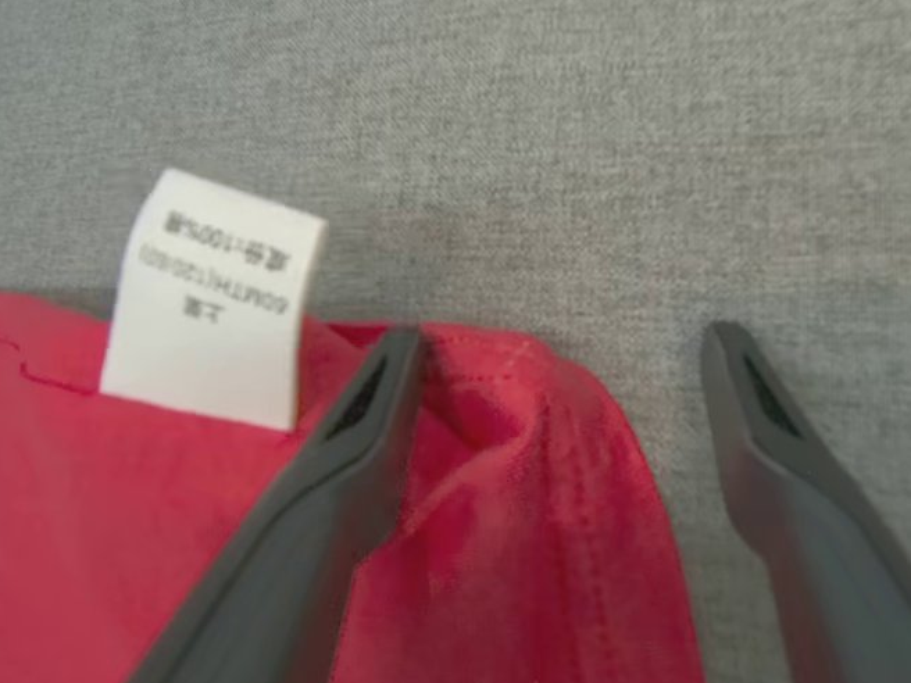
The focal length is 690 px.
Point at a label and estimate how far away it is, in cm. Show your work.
Location: (214, 296)
Endpoints: (119, 277), (303, 314)
Size in pixels = sqrt((303 - 119)^2 + (314 - 277)^2) = 188 px
Physical size: about 2.4 cm
Depth = focal length * physical size / size in pixels = 690 * 2.4 / 188 = 8.8 cm
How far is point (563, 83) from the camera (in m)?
0.111
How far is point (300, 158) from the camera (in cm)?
12.7
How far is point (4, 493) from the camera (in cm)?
12.3
